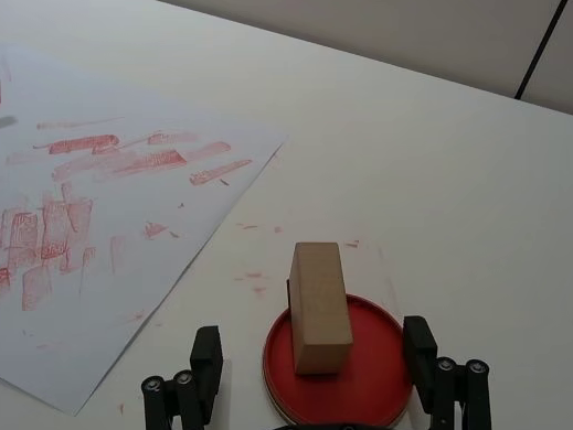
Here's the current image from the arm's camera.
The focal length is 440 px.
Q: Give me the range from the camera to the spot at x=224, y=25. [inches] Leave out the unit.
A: 16.4
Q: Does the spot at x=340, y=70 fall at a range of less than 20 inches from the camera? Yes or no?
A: yes
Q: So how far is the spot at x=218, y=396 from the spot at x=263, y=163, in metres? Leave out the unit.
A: 0.154
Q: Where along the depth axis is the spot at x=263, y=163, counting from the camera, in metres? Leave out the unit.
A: 0.292
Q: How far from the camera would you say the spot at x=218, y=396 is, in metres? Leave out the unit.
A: 0.191
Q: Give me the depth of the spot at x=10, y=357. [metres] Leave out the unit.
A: 0.200
